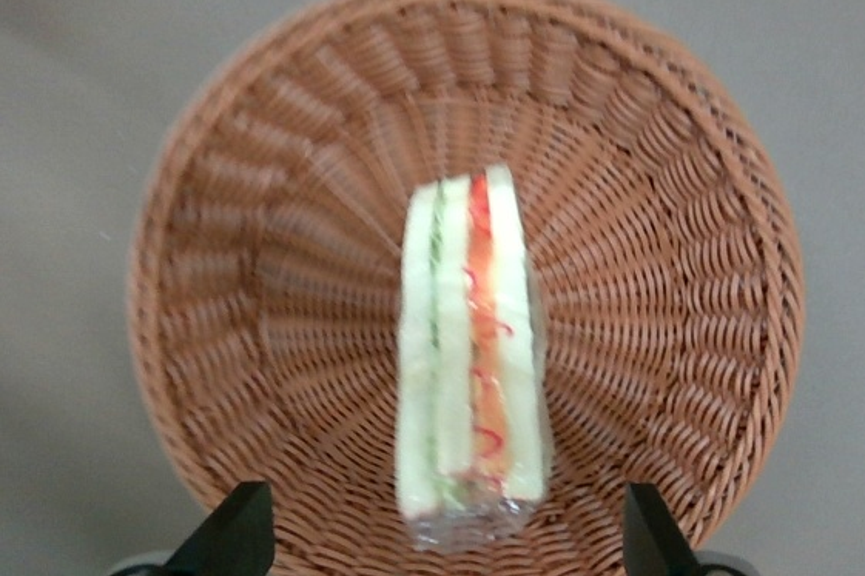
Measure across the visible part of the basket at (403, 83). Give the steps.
Actual span ≈ 29.0 cm
Edge pixels: (130, 301), (802, 301)
Span in the image = 802 - 130 = 672 px
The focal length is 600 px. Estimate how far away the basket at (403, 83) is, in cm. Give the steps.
Distance = focal length × actual span / span in the image = 600 × 29.0 / 672 = 25.9 cm
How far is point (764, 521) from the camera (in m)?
0.325
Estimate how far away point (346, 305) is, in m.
0.301
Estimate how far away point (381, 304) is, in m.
0.301
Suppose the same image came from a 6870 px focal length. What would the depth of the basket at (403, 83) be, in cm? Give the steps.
Distance = focal length × actual span / span in the image = 6870 × 29.0 / 672 = 296.5 cm
